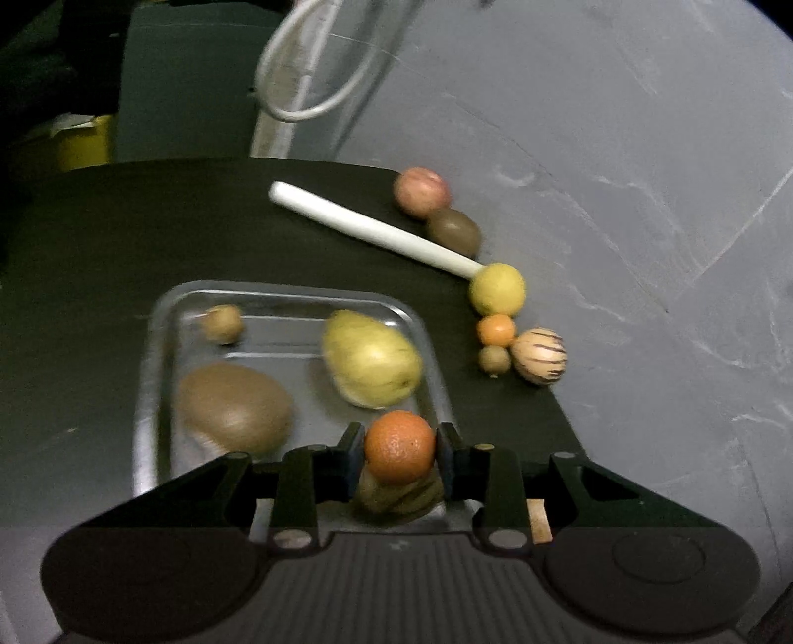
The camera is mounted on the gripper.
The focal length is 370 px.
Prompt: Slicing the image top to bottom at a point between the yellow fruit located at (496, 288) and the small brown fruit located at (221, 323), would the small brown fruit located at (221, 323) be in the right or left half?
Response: Left

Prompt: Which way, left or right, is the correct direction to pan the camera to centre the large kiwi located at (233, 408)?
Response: Left

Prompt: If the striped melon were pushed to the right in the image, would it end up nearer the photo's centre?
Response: No

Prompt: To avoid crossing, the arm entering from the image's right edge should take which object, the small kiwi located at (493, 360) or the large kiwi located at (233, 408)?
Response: The small kiwi

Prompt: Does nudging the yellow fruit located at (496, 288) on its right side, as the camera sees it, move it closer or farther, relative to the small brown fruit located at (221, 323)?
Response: Closer

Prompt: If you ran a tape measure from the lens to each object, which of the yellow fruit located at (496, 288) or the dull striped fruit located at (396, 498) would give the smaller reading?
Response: The dull striped fruit

